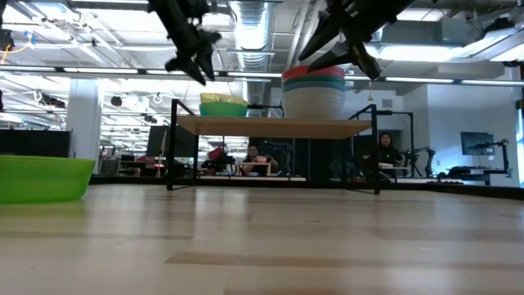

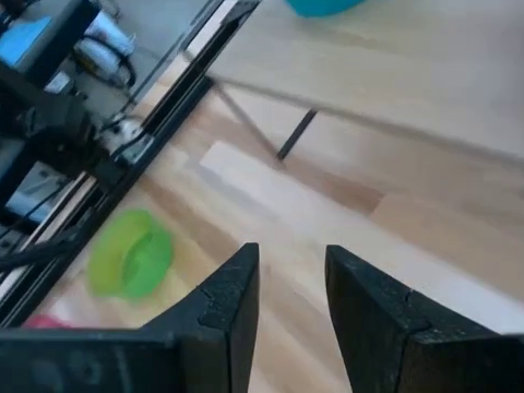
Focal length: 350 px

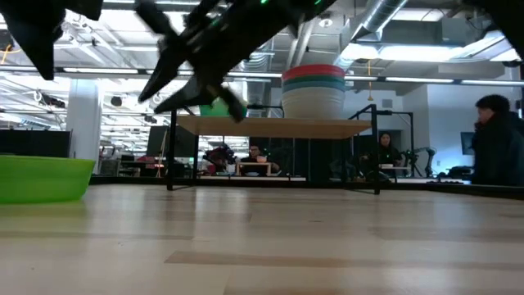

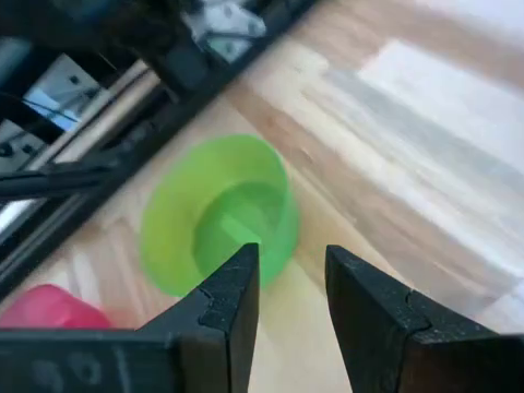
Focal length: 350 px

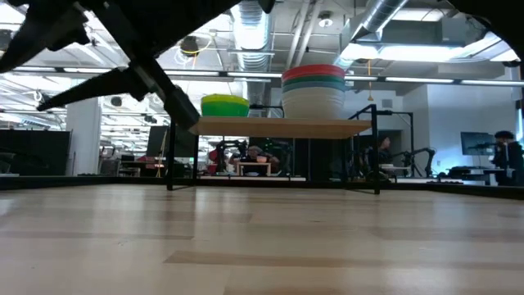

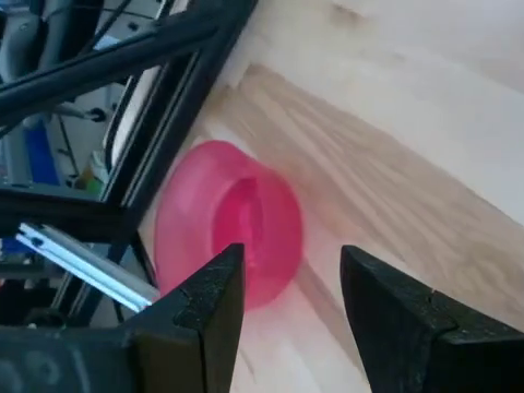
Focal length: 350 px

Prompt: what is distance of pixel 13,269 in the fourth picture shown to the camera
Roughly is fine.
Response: Pixel 13,269 in the fourth picture shown sits 37 cm from the camera.

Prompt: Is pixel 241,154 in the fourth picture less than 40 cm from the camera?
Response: yes

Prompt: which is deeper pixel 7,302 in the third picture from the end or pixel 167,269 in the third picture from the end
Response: In terms of distance to the camera, between pixel 7,302 in the third picture from the end and pixel 167,269 in the third picture from the end the larger belongs to pixel 7,302 in the third picture from the end.

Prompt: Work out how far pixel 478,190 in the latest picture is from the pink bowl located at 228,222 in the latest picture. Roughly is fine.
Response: The distance of pixel 478,190 in the latest picture from the pink bowl located at 228,222 in the latest picture is about 16 cm.

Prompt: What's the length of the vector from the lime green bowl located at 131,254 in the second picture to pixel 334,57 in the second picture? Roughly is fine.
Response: Pixel 334,57 in the second picture lies at a distance from the lime green bowl located at 131,254 in the second picture of about 39 cm.

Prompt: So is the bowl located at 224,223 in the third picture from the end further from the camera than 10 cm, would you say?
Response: yes

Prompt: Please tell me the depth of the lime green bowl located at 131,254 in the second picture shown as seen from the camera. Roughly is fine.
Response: The camera is separated from the lime green bowl located at 131,254 in the second picture shown by 50 cm.

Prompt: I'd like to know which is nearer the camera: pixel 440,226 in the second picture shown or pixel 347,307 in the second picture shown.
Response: Checking pixel 440,226 in the second picture shown against pixel 347,307 in the second picture shown, the one with less depth is pixel 347,307 in the second picture shown.

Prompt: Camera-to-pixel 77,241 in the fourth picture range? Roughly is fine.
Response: Measured from the camera, pixel 77,241 in the fourth picture is 36 cm away.

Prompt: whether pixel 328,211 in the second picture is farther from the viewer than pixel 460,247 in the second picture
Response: yes

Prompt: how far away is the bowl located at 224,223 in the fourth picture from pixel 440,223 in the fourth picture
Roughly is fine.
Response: Pixel 440,223 in the fourth picture and the bowl located at 224,223 in the fourth picture sit about 15 cm from each other.

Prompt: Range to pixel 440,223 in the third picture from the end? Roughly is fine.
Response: Along the camera's viewing axis, pixel 440,223 in the third picture from the end is 21 cm out.

